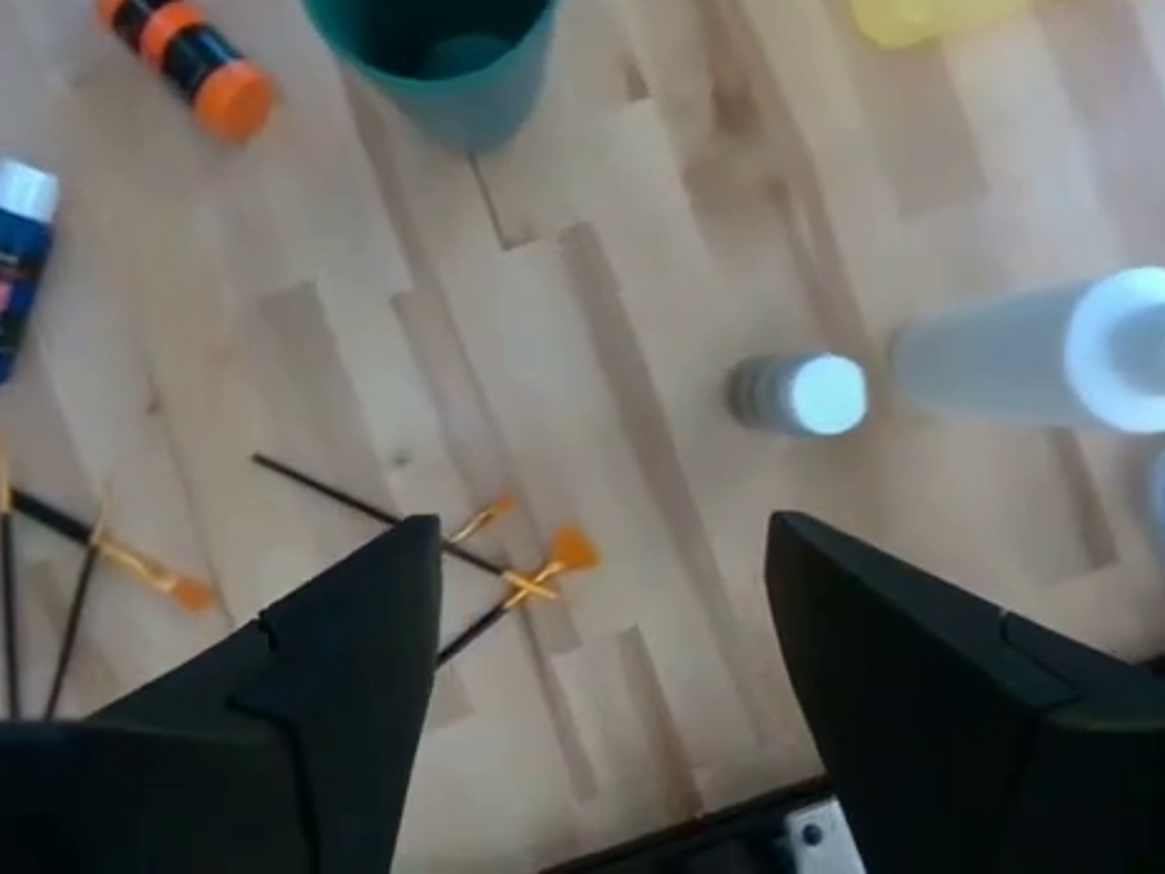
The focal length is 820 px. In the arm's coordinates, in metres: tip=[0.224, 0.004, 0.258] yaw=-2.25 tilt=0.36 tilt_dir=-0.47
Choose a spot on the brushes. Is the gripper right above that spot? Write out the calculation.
Brushes: pixel (48, 516)
Spot straight below the gripper: (613, 452)
Offset right in the picture ~ -0.263 m
Offset up in the picture ~ -0.031 m
Picture right, in the arm's axes = (cos(yaw), sin(yaw)) = (cos(-2.25), sin(-2.25)) = (-0.628, -0.778)
Picture up, in the arm's axes = (-sin(yaw), cos(yaw)) = (0.778, -0.628)
Move = offset right * picture right + offset up * picture up = -0.263 * (-0.628, -0.778) + (-0.031) * (0.778, -0.628) = (0.141, 0.224) m
Target = tip + move = (0.224, 0.004) + (0.141, 0.224) = (0.365, 0.228) m
Length of the move = sqrt(0.141**2 + 0.224**2) = 0.265 m
Lined up (within 0.02 m)? 0.265 >= 0.02, so no
